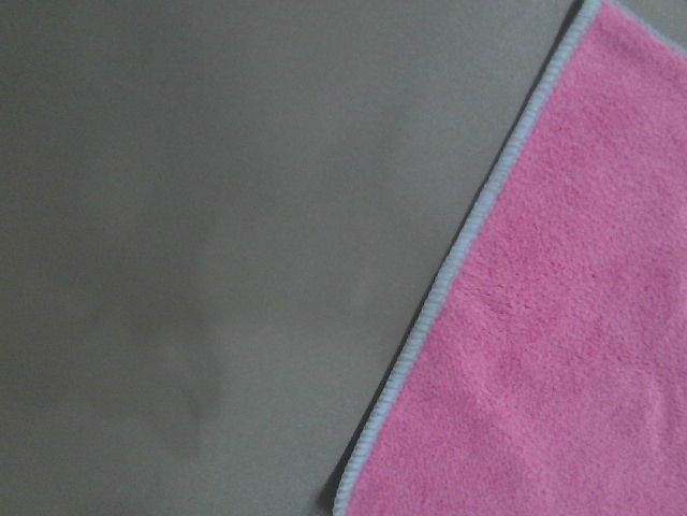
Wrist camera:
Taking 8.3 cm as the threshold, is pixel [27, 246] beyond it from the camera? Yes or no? yes
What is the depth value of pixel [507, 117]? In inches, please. roughly 7.7 in
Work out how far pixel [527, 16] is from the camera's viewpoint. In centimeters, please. roughly 19.2 cm
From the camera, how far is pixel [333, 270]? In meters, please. roughly 0.185 m
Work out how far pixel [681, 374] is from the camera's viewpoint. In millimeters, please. roughly 224 mm
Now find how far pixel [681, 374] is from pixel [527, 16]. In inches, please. roughly 6.7 in
